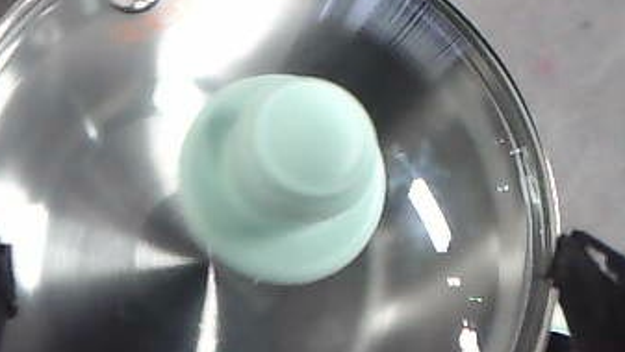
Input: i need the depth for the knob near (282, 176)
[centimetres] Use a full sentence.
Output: The camera is separated from the knob near (282, 176) by 17.1 cm.
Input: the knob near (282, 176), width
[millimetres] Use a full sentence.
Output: Side to side, the width of the knob near (282, 176) is about 50 mm.
